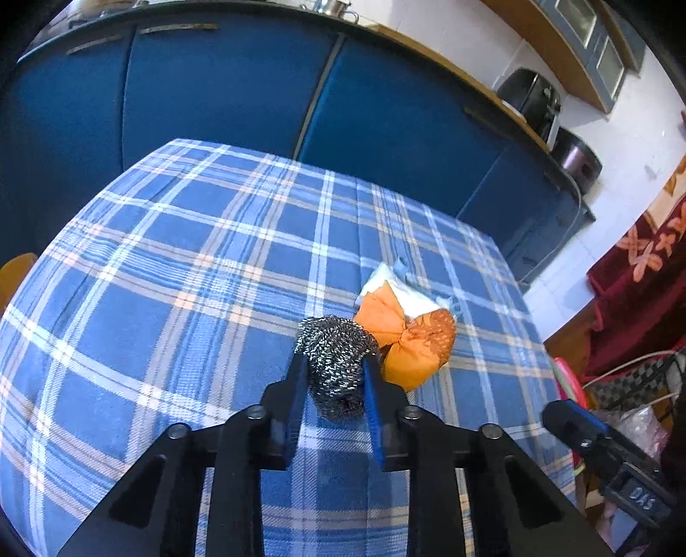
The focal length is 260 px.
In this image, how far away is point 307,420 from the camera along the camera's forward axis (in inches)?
5.20

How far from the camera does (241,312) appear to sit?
16.0 cm

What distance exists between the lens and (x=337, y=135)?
448 mm

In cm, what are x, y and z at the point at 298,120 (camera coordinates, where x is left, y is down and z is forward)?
(7.2, -32.0, 41.3)

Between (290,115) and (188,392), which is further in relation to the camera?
(290,115)

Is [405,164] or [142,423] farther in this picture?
[405,164]

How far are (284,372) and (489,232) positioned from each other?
833mm

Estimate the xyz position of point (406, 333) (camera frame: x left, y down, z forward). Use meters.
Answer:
(-0.043, 0.026, 0.162)

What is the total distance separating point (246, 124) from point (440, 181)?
17.94 inches

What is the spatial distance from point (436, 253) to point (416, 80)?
365mm

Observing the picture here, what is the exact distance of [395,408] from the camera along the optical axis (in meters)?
0.08

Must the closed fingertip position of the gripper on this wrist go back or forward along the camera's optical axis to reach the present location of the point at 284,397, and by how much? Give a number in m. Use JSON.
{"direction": "back", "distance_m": 0.044}

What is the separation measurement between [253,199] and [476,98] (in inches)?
20.59

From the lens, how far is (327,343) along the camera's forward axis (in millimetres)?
123

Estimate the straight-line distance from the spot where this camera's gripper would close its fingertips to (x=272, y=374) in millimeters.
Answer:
40

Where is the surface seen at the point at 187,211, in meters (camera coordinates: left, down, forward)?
(0.132, -0.072, 0.199)

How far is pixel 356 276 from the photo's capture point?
22.1 cm

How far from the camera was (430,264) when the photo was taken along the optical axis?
0.903 ft

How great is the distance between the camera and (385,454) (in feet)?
0.21

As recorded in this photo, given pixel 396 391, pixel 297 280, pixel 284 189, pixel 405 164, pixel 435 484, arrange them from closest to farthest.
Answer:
pixel 435 484
pixel 396 391
pixel 297 280
pixel 284 189
pixel 405 164

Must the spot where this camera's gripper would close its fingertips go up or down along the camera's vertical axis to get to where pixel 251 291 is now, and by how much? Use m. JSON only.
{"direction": "up", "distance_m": 0.036}

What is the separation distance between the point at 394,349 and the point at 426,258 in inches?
6.06

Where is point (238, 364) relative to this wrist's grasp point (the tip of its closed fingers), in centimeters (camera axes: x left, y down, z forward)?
(5.5, 0.6, 0.8)

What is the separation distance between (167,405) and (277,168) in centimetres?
28.7

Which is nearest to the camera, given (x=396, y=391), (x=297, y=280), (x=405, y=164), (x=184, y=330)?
(x=396, y=391)

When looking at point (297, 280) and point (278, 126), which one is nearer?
point (297, 280)

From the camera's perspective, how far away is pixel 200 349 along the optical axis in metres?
0.13
